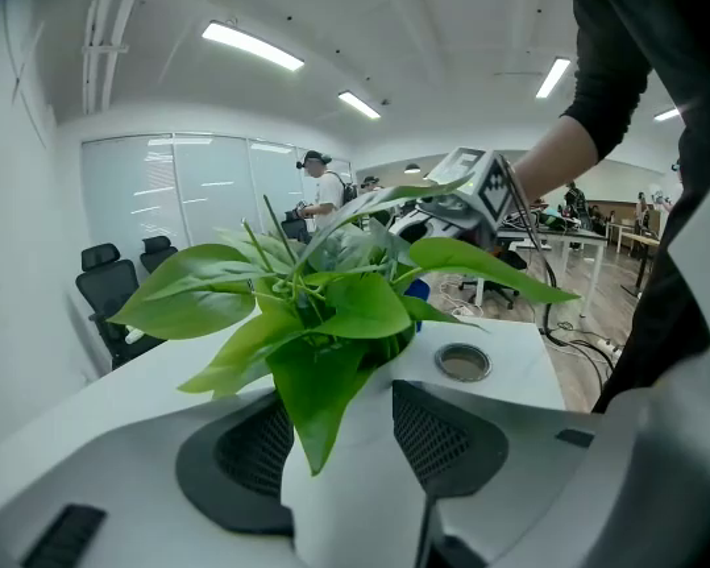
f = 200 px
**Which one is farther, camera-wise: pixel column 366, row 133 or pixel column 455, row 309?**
Pixel column 366, row 133.

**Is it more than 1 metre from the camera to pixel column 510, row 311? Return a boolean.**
True

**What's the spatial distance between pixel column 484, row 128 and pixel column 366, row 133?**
2.68 metres.

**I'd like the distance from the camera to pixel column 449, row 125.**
3.52 metres.

